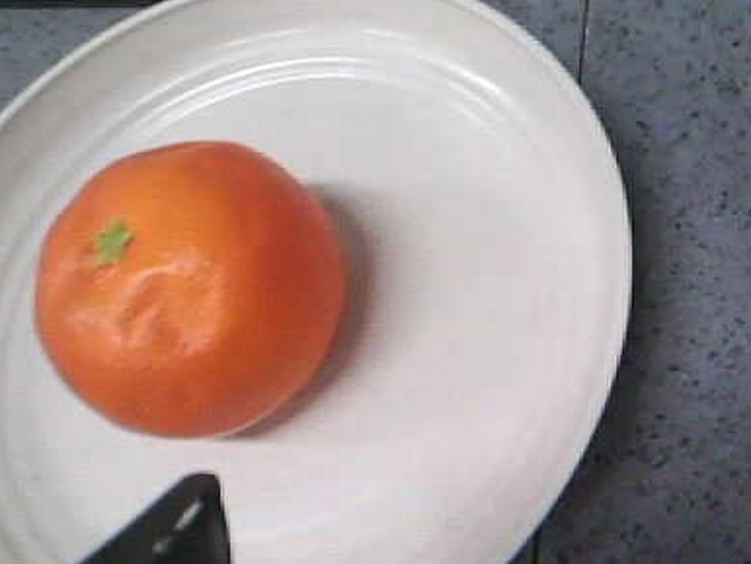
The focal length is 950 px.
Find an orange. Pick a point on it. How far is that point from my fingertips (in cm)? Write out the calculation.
Where the fingertips would meet: at (507, 531), depth ≈ 11.7 cm
Orange: at (190, 272), depth ≈ 20.4 cm
Forward = object depth - fingertip depth = 20.4 - 11.7 = 8.7 cm
Right of the fingertips ≈ -6.7 cm
Down from the fingertips ≈ -3.2 cm
Distance = sqrt(forward^2 + right^2 + down^2) = sqrt(8.7^2 + (-6.7)^2 + (-3.2)^2) = 11.4 cm
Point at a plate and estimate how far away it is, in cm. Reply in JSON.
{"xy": [453, 151], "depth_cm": 27.0}
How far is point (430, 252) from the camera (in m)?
0.258
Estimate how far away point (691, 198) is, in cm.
25.3
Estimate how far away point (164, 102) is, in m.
0.300
